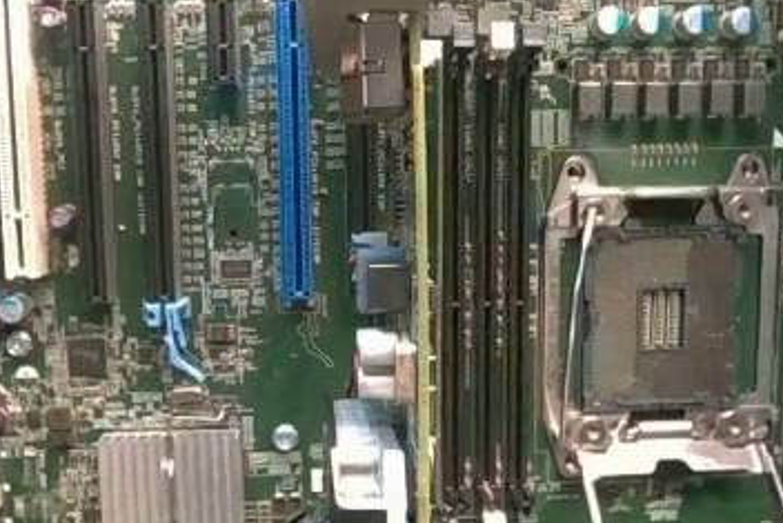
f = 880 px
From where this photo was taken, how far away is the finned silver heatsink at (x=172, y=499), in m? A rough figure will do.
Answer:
Looking through the camera, the finned silver heatsink at (x=172, y=499) is about 0.28 meters away.
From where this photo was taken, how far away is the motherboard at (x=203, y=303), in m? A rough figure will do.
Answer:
Looking through the camera, the motherboard at (x=203, y=303) is about 0.27 meters away.
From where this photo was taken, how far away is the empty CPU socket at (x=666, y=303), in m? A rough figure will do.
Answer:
Looking through the camera, the empty CPU socket at (x=666, y=303) is about 0.28 meters away.
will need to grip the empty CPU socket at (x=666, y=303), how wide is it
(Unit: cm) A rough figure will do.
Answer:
The breadth of the empty CPU socket at (x=666, y=303) is about 5 centimeters.
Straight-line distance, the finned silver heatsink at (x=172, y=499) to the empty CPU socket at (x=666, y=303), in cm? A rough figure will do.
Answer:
distance from the finned silver heatsink at (x=172, y=499) to the empty CPU socket at (x=666, y=303) is roughly 17 centimeters
